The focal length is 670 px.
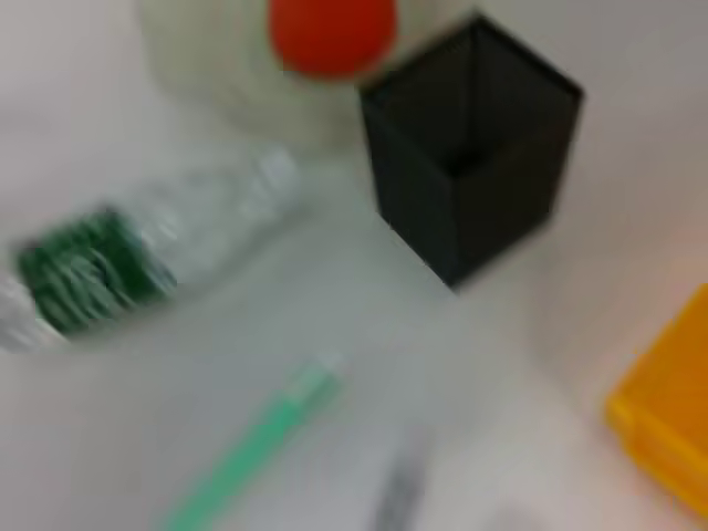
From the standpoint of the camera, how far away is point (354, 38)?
436 mm

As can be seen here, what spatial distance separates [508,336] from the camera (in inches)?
14.06

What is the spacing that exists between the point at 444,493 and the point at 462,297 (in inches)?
4.18

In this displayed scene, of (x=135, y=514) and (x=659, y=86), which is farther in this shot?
(x=659, y=86)

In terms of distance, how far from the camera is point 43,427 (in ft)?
1.197

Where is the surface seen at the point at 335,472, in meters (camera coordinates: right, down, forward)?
(-0.013, 0.102, 0.333)

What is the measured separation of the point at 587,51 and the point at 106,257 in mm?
336

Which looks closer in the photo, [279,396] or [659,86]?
[279,396]

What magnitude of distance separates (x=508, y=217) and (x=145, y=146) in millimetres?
265

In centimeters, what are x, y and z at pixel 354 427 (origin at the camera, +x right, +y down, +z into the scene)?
(-0.3, 8.2, 34.2)

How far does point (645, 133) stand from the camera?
1.368ft

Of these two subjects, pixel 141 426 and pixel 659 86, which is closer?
pixel 141 426

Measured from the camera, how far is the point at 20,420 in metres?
0.369

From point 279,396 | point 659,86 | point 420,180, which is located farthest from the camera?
point 659,86

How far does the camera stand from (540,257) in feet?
1.244

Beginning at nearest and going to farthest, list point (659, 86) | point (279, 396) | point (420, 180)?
point (420, 180)
point (279, 396)
point (659, 86)

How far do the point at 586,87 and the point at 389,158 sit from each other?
0.190 m

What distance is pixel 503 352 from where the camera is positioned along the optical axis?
0.353 meters

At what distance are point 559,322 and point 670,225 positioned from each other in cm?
9.1

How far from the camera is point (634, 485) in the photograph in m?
0.315

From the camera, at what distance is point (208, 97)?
0.486 meters

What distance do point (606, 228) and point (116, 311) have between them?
0.277 m

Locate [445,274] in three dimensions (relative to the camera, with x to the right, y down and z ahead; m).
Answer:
(0.046, 0.004, 0.368)
